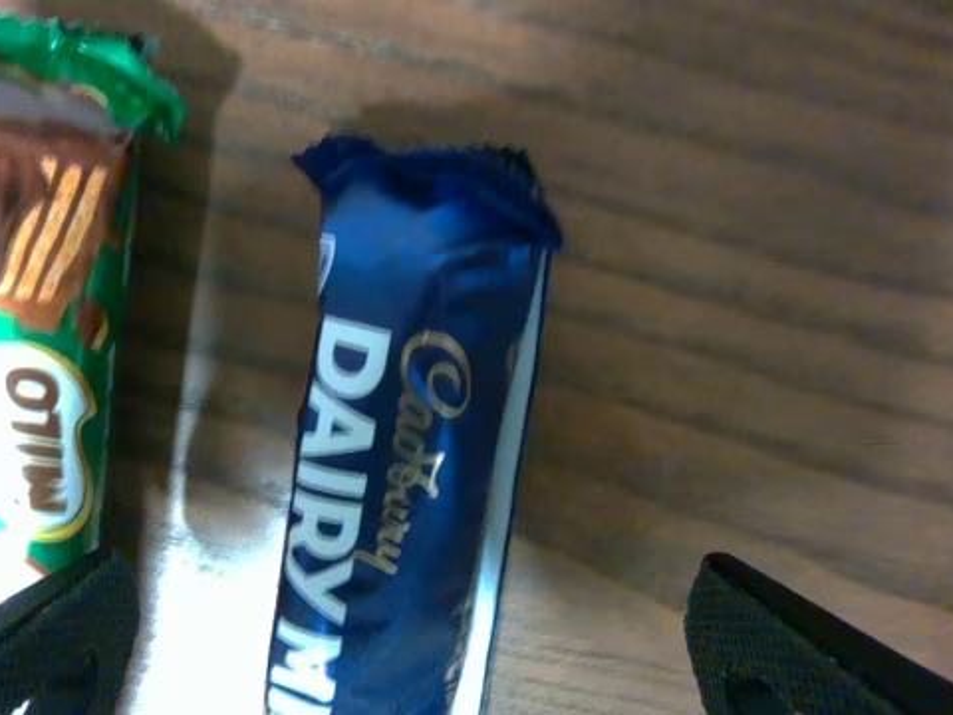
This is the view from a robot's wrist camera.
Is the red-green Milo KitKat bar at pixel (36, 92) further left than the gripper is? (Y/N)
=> Y
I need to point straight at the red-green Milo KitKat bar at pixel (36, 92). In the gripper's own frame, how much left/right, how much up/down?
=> left: 4.4 centimetres; up: 6.7 centimetres
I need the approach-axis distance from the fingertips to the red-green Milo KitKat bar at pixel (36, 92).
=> ~1.4 centimetres
